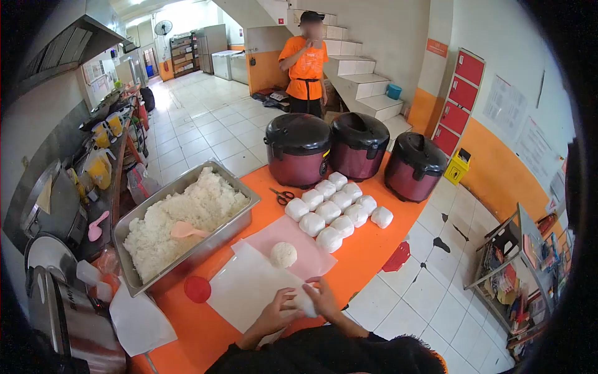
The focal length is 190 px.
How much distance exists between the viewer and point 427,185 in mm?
646

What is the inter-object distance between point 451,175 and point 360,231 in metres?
2.73

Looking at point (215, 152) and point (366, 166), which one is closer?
point (366, 166)

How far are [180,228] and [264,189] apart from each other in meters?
0.41

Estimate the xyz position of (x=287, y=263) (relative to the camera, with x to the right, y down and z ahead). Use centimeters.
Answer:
(-0.1, 24.3, 57.0)

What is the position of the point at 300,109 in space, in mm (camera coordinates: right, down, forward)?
(113, -722, 1711)

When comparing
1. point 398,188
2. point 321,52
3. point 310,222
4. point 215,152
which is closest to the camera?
point 310,222

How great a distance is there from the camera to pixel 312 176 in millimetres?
752

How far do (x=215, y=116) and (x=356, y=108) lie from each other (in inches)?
97.62

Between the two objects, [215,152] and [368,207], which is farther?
[215,152]

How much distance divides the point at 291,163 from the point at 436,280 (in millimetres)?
1721

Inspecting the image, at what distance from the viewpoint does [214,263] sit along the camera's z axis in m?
0.56

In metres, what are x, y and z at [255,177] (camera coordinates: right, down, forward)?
(-0.154, -0.041, 0.905)

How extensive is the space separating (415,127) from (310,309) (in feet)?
9.04

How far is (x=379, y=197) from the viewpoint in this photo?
0.78m

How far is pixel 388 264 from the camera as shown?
1.05m

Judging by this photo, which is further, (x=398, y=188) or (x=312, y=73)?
(x=312, y=73)

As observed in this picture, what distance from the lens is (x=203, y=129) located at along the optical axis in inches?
113.55

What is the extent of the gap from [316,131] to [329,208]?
292 mm

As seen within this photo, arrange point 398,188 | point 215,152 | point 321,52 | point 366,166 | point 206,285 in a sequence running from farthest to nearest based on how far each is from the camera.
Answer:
point 215,152
point 321,52
point 366,166
point 398,188
point 206,285

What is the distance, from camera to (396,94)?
2.37m

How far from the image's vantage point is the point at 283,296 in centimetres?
41.2

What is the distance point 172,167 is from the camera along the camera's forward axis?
6.967 feet
